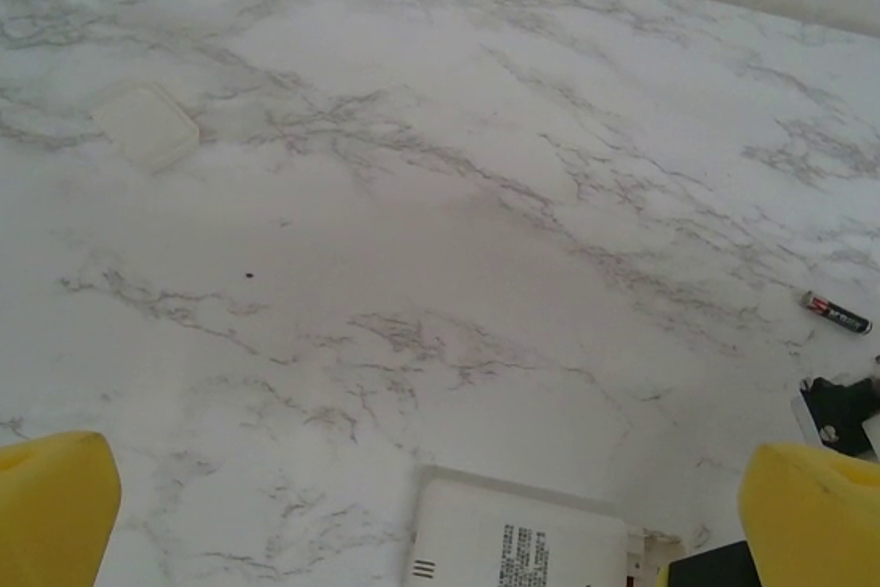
the loose battery at (836, 312) depth from viewpoint ... 0.379m
end effector to the remote at (524, 552) axial ... 0.106m
end effector to the small translucent white cover at (151, 126) axial ... 0.275m
the remote at (524, 552) lateral side ... Right
the loose battery at (836, 312) left-right relation to gripper ... Right
